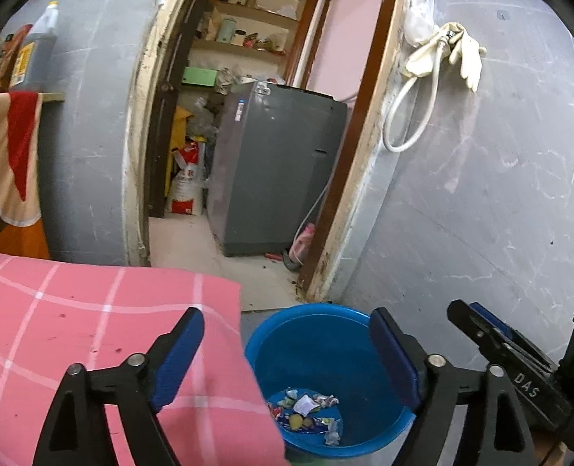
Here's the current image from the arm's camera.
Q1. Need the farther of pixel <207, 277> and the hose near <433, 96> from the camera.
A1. The hose near <433, 96>

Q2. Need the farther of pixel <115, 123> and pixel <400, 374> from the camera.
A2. Pixel <115, 123>

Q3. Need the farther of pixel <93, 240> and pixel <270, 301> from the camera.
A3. Pixel <270, 301>

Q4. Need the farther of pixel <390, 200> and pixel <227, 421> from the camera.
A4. Pixel <390, 200>

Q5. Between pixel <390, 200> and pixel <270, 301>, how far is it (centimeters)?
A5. About 63.1cm

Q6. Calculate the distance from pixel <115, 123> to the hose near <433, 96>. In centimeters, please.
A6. About 87.8cm

